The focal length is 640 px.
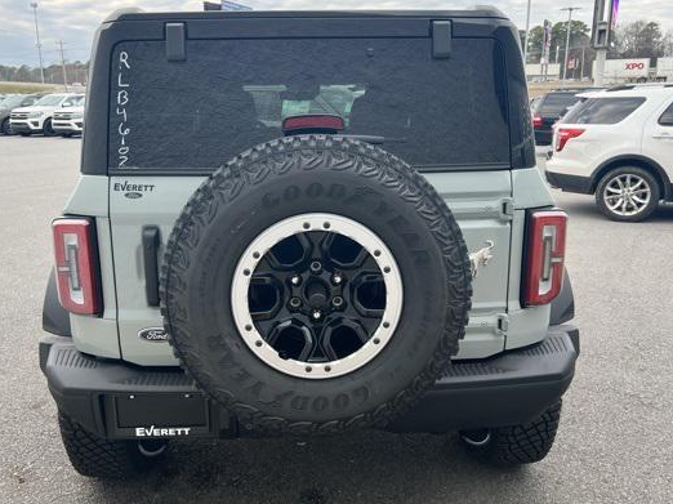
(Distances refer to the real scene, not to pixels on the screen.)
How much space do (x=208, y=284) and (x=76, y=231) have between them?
651 mm

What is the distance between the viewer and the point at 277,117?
2.44 m

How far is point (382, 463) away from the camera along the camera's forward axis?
3.08 meters

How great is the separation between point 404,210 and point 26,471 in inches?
89.0

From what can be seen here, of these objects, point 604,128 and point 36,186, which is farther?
point 36,186

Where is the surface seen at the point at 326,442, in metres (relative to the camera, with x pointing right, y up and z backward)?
(-0.05, -0.96, -3.23)

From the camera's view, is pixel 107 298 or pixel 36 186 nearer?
pixel 107 298

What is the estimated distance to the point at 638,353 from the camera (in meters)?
4.46

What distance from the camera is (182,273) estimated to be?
6.42ft

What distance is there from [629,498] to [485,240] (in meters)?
1.39

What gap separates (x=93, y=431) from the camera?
2.34m

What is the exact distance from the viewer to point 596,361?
432 centimetres

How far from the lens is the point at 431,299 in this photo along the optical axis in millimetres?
2009

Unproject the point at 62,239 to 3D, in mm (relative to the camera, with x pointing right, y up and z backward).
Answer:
(-995, 47, -2283)

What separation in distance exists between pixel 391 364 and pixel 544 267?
0.85m

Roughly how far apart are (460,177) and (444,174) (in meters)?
0.06

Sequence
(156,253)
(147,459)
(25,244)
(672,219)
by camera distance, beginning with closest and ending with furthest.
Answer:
(156,253), (147,459), (25,244), (672,219)

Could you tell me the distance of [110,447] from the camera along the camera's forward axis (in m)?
2.70

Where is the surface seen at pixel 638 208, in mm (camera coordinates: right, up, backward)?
(4183, 609, -9014)

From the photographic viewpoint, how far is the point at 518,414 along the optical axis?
8.03 feet

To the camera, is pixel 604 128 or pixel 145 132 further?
pixel 604 128

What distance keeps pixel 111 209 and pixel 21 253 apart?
568 cm

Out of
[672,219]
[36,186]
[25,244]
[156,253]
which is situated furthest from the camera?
[36,186]
